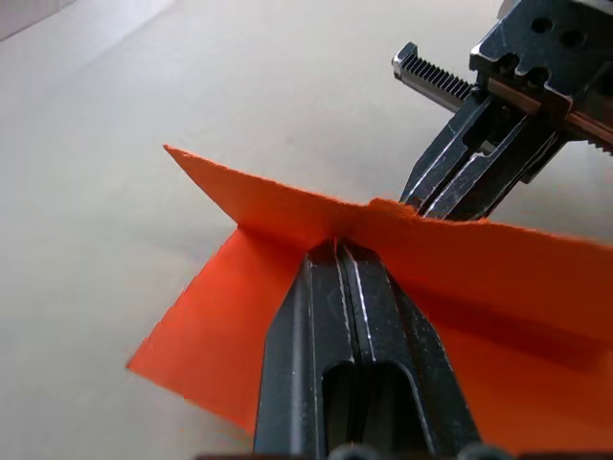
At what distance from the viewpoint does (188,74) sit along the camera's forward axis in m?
0.225

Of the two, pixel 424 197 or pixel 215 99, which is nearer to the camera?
pixel 424 197

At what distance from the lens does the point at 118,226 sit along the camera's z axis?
0.156 meters

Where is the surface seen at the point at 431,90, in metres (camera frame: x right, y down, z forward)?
(0.053, -0.058, 0.158)

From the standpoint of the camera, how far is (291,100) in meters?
0.217

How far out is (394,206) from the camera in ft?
0.257

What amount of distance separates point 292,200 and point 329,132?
0.398 ft

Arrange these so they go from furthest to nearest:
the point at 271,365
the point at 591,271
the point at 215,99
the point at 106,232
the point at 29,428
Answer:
the point at 215,99, the point at 106,232, the point at 29,428, the point at 591,271, the point at 271,365

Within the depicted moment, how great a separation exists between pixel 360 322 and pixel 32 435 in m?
0.111

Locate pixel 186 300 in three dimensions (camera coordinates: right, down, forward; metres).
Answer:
(-0.039, 0.023, 0.123)

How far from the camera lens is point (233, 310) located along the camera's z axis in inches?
4.43

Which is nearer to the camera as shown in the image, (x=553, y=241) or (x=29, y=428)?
(x=553, y=241)

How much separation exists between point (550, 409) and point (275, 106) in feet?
0.598

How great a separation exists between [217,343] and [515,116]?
0.400ft

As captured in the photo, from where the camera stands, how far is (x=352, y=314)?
0.216ft

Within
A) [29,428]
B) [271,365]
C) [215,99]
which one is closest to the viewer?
[271,365]

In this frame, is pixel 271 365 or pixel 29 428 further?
pixel 29 428

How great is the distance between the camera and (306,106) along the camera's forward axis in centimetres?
21.4

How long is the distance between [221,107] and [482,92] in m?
0.135

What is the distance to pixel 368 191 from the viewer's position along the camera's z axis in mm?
177

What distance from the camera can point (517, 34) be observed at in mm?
110

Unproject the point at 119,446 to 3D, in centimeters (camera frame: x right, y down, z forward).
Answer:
(-5.5, 6.3, 10.8)
